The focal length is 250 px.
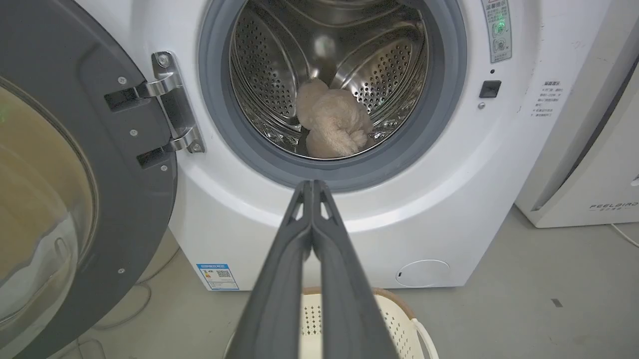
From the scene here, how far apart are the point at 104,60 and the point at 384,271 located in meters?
0.558

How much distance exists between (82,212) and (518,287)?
32.88 inches

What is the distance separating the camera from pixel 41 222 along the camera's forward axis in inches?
7.29

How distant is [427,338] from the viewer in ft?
1.197

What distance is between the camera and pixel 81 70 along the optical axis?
0.735 feet

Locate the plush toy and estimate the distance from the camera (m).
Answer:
[332, 124], 0.451 m

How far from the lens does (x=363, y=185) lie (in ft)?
1.322

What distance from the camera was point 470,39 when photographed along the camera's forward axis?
10.93 inches

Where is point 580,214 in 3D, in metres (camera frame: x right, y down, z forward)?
(0.744, 0.113, 0.643)

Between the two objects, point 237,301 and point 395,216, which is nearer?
point 395,216

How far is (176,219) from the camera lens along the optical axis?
17.19 inches

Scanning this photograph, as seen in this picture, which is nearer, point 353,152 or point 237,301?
point 353,152

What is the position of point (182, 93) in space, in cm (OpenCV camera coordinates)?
(-17.4, -10.5, 31.8)

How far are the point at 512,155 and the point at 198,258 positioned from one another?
58.8 centimetres

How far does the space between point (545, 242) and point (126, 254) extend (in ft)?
3.178

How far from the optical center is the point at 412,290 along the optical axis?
0.583 meters

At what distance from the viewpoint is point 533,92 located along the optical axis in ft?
0.951

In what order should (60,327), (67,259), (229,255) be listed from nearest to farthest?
(67,259) < (60,327) < (229,255)
